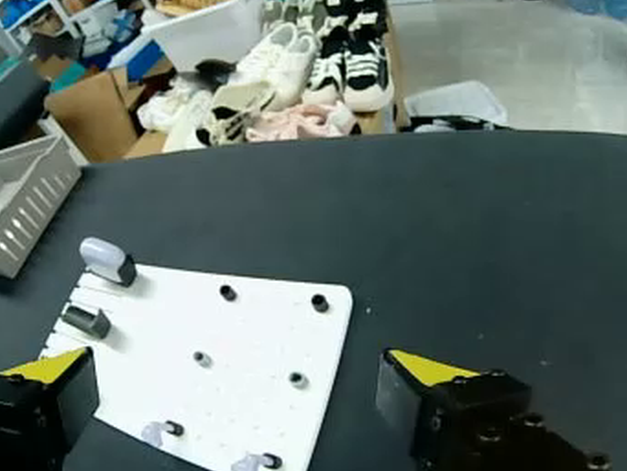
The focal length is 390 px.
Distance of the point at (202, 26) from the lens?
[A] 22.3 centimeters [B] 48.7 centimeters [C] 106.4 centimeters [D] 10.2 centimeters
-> C
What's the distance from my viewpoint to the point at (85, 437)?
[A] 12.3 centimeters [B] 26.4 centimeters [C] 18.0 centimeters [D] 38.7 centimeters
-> B
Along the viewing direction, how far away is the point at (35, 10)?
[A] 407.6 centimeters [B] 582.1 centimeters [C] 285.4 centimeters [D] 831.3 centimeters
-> C
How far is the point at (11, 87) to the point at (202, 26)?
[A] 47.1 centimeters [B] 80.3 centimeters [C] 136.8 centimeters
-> B
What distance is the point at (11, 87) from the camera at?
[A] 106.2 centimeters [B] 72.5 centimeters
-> A
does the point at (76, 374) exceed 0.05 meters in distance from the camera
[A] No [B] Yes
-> B
